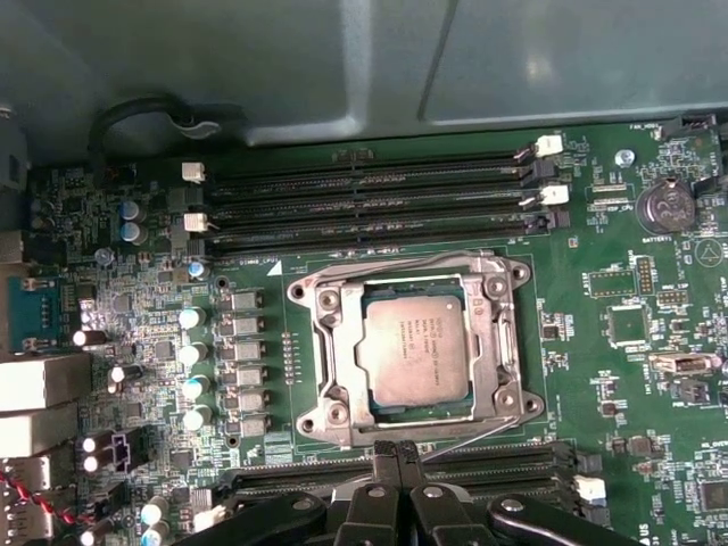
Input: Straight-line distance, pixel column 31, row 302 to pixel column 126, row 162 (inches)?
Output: Just about 2.8 inches.
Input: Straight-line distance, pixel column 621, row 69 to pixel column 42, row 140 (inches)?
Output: Just about 8.4 inches.
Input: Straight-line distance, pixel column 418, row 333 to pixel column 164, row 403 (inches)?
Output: Just about 4.3 inches.
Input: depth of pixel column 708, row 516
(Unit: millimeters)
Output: 187 millimeters.
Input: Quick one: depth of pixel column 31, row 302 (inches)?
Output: Depth: 7.2 inches.
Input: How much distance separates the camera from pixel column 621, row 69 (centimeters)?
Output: Its depth is about 15.6 centimeters.
